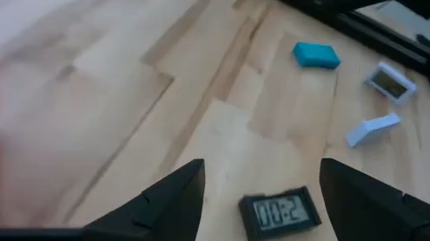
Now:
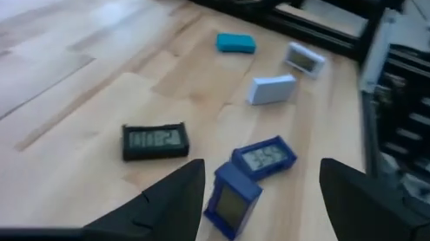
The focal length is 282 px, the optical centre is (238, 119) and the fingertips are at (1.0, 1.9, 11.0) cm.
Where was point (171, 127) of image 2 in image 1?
[293, 193]
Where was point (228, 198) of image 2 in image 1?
out of view
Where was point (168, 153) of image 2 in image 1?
[296, 230]
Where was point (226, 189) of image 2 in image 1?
out of view
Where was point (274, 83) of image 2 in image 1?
[382, 128]
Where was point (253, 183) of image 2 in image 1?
out of view
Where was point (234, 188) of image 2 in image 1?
out of view
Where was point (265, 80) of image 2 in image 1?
[373, 123]
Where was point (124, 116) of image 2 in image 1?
[230, 171]
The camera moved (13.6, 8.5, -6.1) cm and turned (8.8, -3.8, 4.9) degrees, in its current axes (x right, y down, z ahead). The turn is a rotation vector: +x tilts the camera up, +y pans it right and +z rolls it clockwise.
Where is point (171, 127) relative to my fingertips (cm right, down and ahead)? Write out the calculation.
Match in image 1: (293, 193)
Lens distortion: small
With the camera's turn undone = (293, 193) rotated by (-8.8, 3.8, -4.9) degrees = (325, 237)
Shift in x = 325 - 171 = 154 px
Pixels from centre = 325 - 238 = 87 px
Depth = (focal length × move right - pixels from centre × move ahead) / shift = (282 × 13.6 - 87 × (-6.1)) / 154 = (3835.2 - (-530.7)) / 154 = 4365.9 / 154 = 28.3 cm
Right of the camera = (x - centre x) × depth / focal length = (171 - 238) × 28.3 / 282 = -6.7 cm
Down from the camera = (y - centre y) × depth / focal length = (127 - 119) × 28.3 / 282 = 0.8 cm
From the fingertips = (right, down, depth) - fingertips = (-6.7, 0.8, 28.3) - (1.0, 1.9, 11.0) = (-7.7, -1.1, 17.3) cm
Between the fingers? no
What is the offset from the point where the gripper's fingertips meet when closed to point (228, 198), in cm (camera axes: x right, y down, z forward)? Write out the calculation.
Match in image 1: out of view, so can't triangulate
Depth by eye ≈ 21.0 cm
Right of the camera = (x - centre x) × depth / focal length = (228 - 238) × 21.0 / 282 = -0.7 cm
Down from the camera = (y - centre y) × depth / focal length = (198 - 119) × 21.0 / 282 = 5.9 cm
From the fingertips = (right, down, depth) - fingertips = (-0.7, 5.9, 21.0) - (1.0, 1.9, 11.0) = (-1.7, 4.0, 10.0) cm
Between the fingers? no
